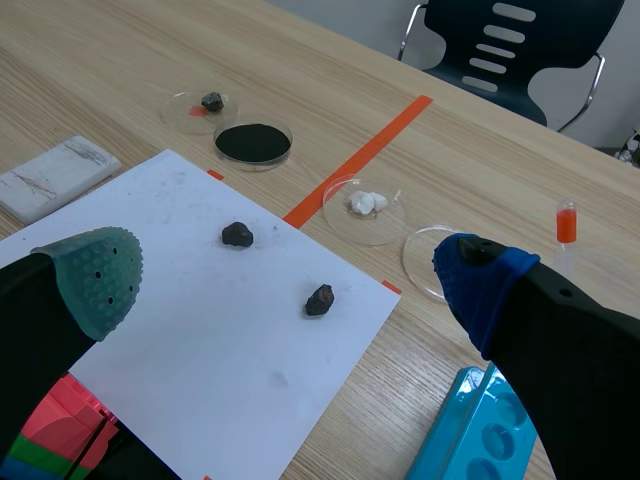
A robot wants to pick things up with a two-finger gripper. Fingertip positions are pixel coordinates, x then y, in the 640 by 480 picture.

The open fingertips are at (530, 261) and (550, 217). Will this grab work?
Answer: Yes

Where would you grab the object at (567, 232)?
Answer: [[523, 229], [577, 258]]

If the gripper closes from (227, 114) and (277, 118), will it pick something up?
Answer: No

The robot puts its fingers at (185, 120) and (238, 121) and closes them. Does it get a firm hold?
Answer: No

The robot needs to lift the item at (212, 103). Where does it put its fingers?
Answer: [[186, 108], [238, 109]]

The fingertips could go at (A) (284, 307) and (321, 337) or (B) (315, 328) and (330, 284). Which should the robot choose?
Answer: B

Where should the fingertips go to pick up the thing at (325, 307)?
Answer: [[304, 290], [335, 321]]

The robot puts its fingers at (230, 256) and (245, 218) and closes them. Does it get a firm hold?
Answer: Yes

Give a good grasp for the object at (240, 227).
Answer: [[231, 254], [245, 221]]

